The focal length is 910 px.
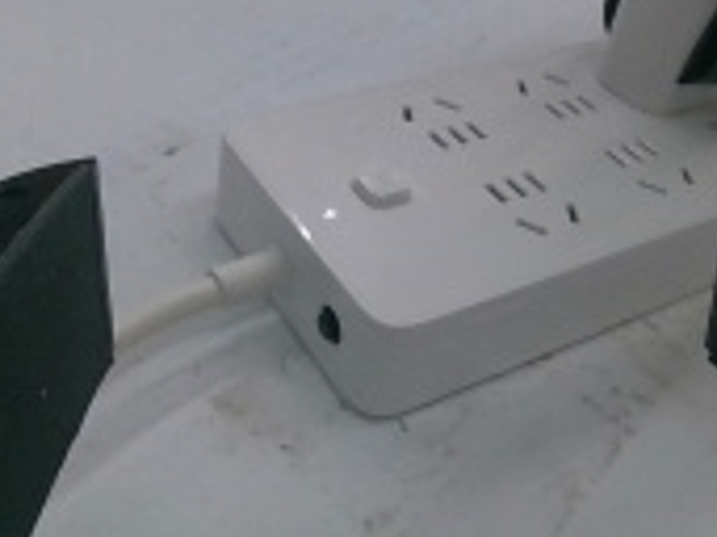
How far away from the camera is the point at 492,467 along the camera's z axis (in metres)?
0.204

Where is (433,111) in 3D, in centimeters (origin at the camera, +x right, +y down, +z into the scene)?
(2.1, -4.5, 25.6)

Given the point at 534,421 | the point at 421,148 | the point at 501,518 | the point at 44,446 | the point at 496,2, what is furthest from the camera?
the point at 496,2

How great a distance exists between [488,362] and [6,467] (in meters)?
0.150

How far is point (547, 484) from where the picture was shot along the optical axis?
0.662 ft

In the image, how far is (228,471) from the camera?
194 mm

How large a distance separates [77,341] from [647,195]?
179mm

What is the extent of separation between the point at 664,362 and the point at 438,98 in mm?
95

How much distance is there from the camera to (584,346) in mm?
236

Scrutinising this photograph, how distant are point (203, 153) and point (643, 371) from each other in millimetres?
142

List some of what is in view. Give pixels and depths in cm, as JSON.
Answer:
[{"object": "power strip", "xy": [429, 228], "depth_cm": 21.7}, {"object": "white charger", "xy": [681, 10], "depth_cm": 25.5}]

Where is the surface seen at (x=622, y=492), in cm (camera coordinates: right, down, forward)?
(5.7, 4.9, 20.3)

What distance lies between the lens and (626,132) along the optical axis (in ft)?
0.858

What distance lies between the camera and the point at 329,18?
0.357 m

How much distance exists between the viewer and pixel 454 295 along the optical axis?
7.89 inches

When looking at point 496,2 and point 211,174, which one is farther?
point 496,2

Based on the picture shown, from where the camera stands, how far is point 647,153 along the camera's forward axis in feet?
0.832

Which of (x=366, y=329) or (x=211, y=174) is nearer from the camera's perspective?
(x=366, y=329)
